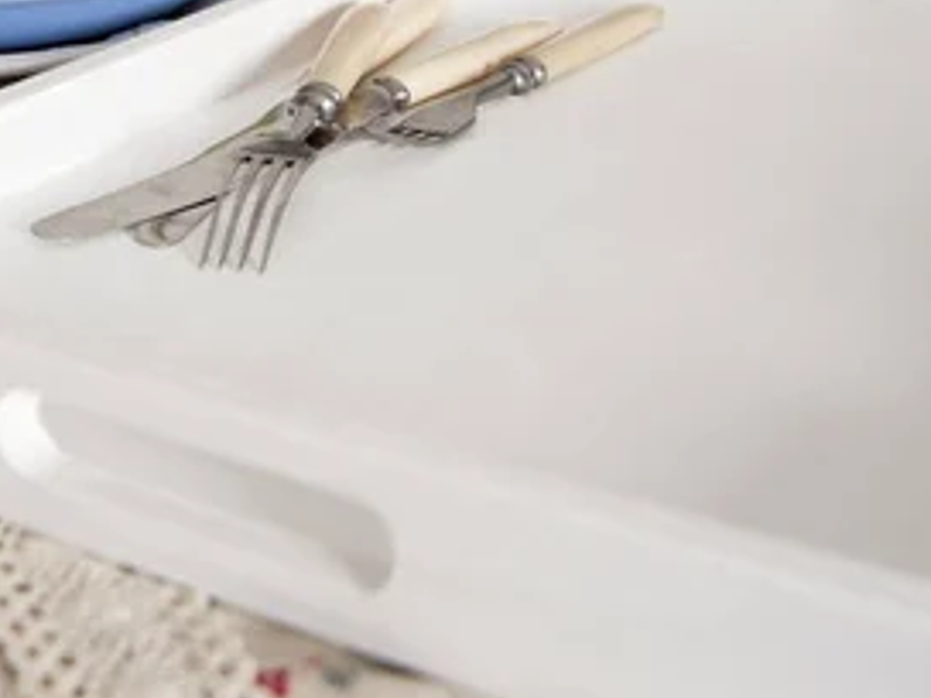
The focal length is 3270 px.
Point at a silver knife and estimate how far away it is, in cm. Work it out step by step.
Position in the image: (371, 111)
Endpoints: (135, 237), (549, 22)
Apparent size = √((549 − 135)² + (237 − 22)²) = 466 px
Actual size ≈ 18.8 cm
Depth = focal length × actual size ÷ apparent size = 3270 × 18.8 ÷ 466 = 131.9 cm
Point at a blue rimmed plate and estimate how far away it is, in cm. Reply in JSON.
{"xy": [1, 11], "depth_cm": 138.9}
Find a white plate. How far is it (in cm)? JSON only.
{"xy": [15, 59], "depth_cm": 139.0}
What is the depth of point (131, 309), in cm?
113.4
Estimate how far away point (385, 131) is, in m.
1.28
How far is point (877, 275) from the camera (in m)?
1.16
